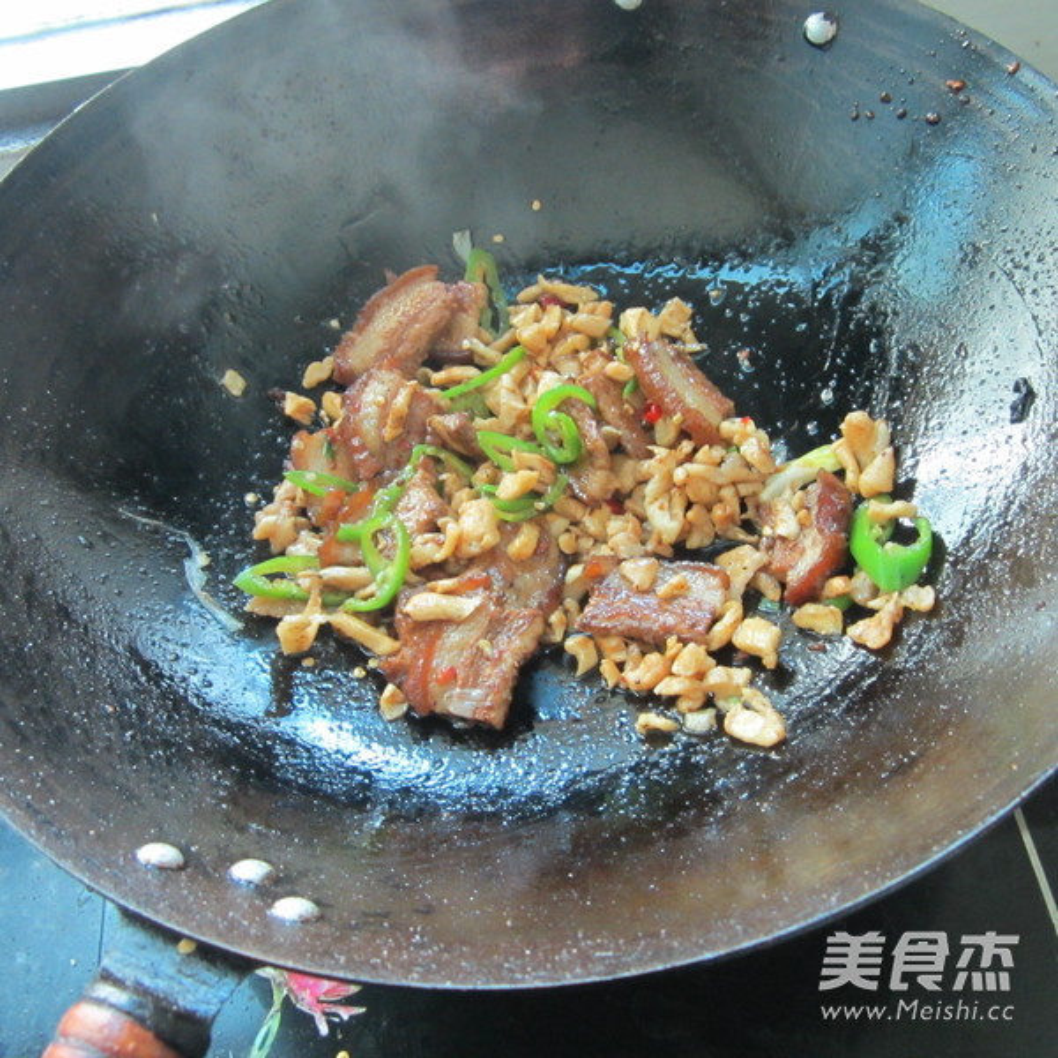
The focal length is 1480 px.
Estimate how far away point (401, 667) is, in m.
0.387
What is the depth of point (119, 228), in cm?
41.4
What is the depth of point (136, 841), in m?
0.330
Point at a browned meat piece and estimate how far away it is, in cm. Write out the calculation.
Position in the image: (480, 637)
Opposite edges: (415, 711), (556, 547)
Apparent size = sqrt((556 - 415)^2 + (711 - 547)^2) = 216 px
Physical size: about 5.6 cm
Depth = focal length * physical size / apparent size = 1480 * 5.6 / 216 = 38.4 cm
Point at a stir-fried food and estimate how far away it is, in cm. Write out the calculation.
Position in the image: (570, 512)
Opposite edges: (290, 459), (930, 591)
Apparent size = sqrt((930 - 290)^2 + (591 - 459)^2) = 653 px
Physical size: about 18.0 cm
Depth = focal length * physical size / apparent size = 1480 * 18.0 / 653 = 40.8 cm
